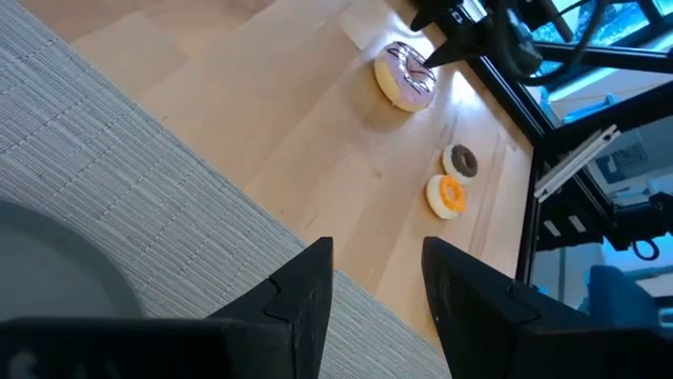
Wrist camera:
### What's the distance to the mini purple donut at (x=407, y=80) from the camera position?
Close to 0.369 m.

### I'm curious how wide the mini purple donut at (x=407, y=80) is.
Something like 0.077 m.

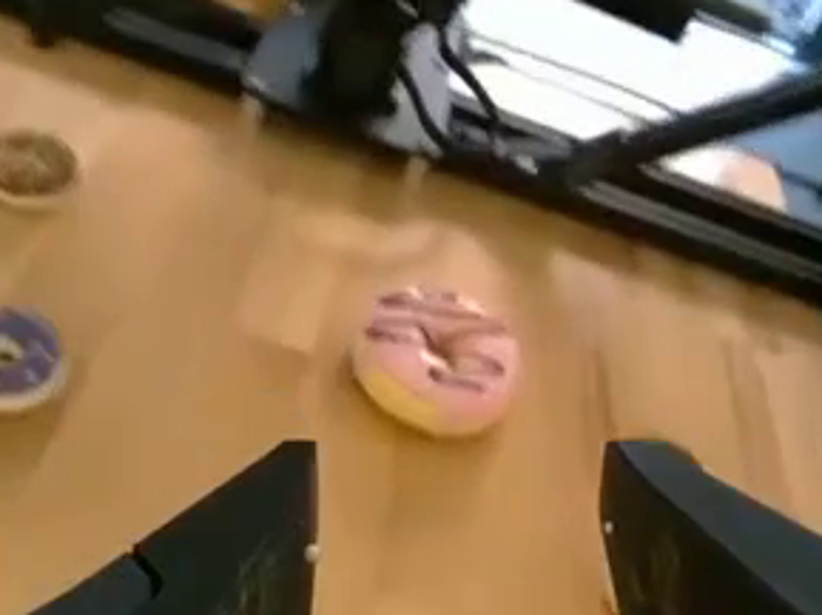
### What's the distance to the donut at (x=433, y=345) from the camera position?
Close to 0.432 m.

### I'm curious how wide the donut at (x=433, y=345) is.
Something like 0.075 m.

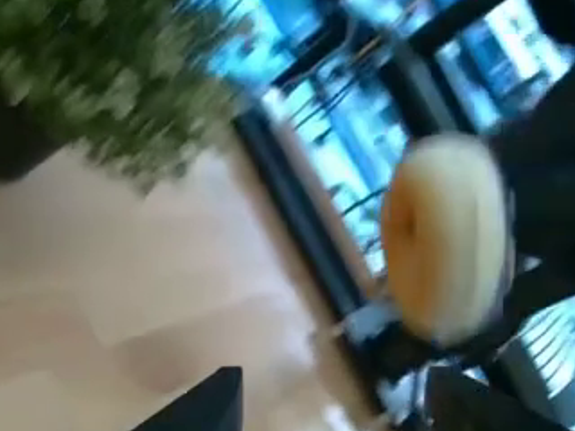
### What's the distance to the donut at (x=444, y=203) from the camera position?
Close to 0.131 m.

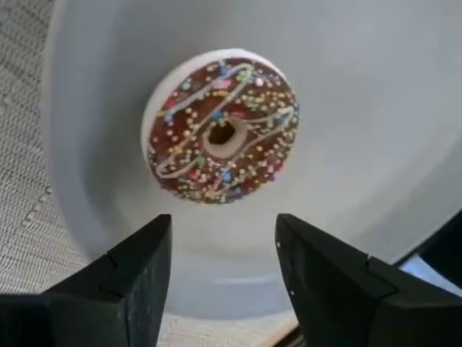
### What's the distance to the donut at (x=220, y=122) from the camera position?
Close to 0.092 m.

